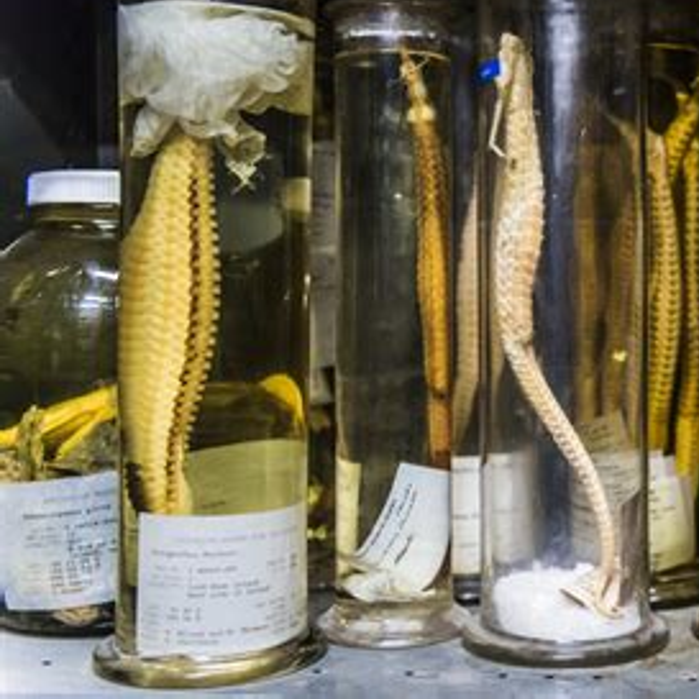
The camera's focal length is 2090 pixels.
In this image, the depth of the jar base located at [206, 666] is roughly 104.8 cm.
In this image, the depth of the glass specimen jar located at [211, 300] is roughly 106.5 cm.
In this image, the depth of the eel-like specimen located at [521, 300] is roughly 108.9 cm.
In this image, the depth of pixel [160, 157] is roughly 106.2 cm.
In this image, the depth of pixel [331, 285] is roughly 119.0 cm.
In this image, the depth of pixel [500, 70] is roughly 110.2 cm.
